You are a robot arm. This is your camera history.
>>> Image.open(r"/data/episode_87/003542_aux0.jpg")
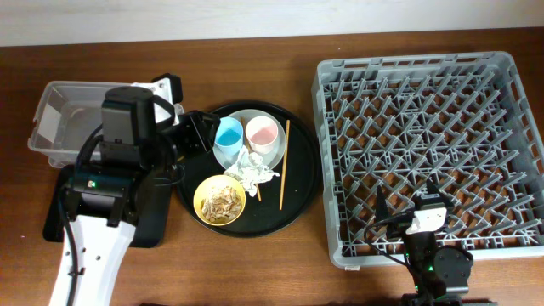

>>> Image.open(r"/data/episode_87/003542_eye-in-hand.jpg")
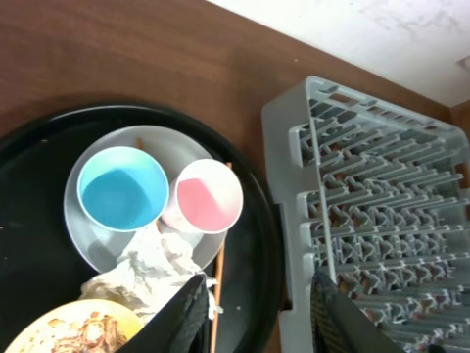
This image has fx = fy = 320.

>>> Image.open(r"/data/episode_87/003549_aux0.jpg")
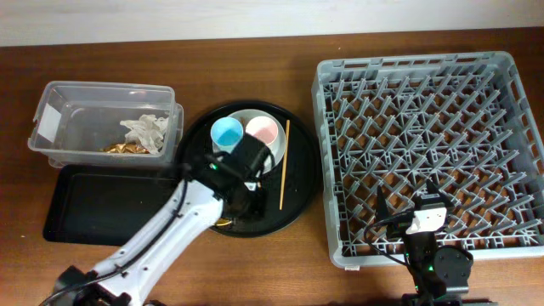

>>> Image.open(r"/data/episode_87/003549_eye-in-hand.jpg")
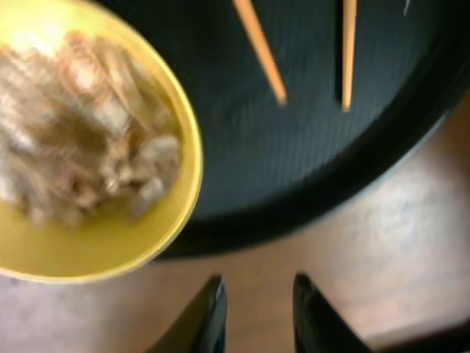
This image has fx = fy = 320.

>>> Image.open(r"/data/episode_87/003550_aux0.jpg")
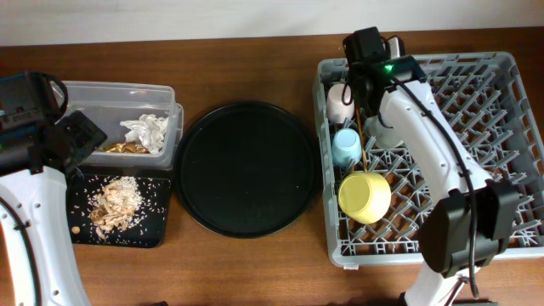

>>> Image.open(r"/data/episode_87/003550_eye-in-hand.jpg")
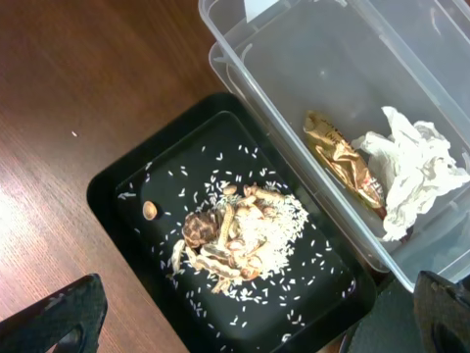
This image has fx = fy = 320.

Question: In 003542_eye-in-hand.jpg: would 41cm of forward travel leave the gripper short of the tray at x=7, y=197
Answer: no

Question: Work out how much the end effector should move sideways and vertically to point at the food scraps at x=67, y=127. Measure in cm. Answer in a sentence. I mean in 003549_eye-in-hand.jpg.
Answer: Move 9.9cm to the left and 2.4cm up.

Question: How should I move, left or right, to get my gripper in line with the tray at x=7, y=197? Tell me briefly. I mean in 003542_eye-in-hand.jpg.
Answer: Left, that's it.

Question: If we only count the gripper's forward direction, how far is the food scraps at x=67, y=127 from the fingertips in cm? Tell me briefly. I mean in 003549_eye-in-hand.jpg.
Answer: About 8.5cm.

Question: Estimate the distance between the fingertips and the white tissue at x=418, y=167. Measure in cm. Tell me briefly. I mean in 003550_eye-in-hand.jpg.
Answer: Around 27.1cm to the white tissue at x=418, y=167.

